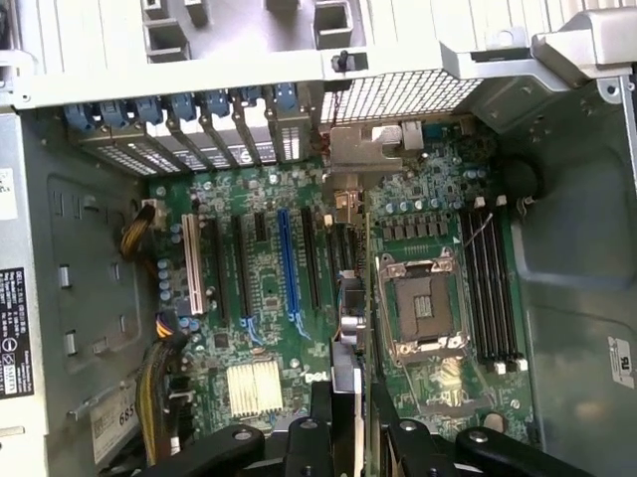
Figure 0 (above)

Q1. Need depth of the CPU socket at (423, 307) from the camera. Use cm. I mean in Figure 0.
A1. 35.2 cm

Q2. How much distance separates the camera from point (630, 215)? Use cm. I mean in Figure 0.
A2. 22.4 cm

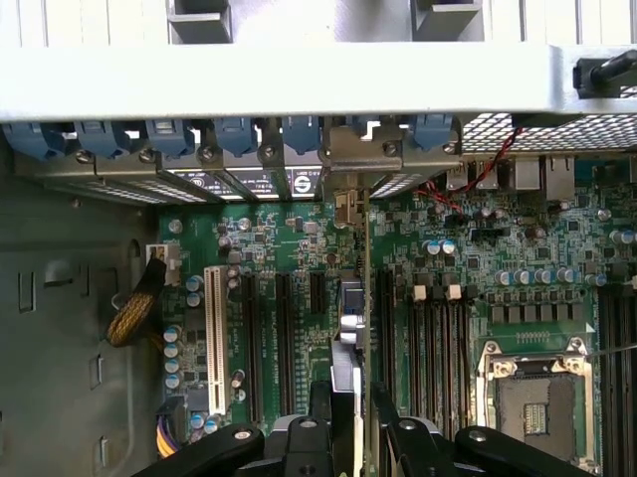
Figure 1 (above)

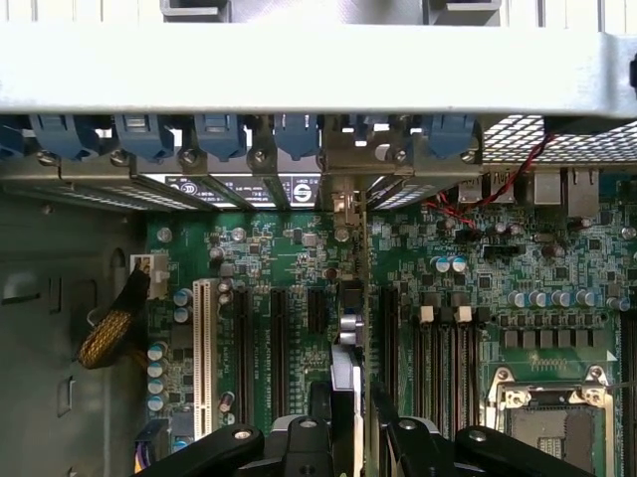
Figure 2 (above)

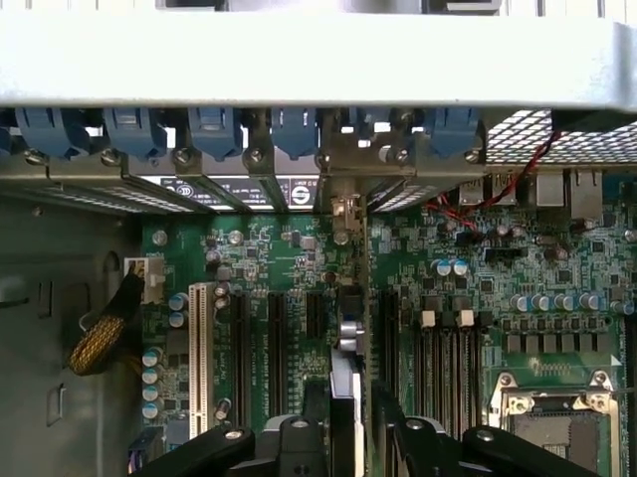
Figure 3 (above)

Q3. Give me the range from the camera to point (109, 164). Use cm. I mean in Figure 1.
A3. 12.8 cm

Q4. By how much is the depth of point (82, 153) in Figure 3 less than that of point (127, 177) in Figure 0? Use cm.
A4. 21.6 cm

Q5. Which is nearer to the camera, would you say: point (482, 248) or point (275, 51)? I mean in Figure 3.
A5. point (275, 51)

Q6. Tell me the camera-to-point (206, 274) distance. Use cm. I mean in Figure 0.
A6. 34.5 cm

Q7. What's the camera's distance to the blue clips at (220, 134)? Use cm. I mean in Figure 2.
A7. 10.0 cm

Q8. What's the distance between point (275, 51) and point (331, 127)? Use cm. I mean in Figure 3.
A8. 4.2 cm

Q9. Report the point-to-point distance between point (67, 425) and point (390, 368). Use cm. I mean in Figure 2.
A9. 15.6 cm

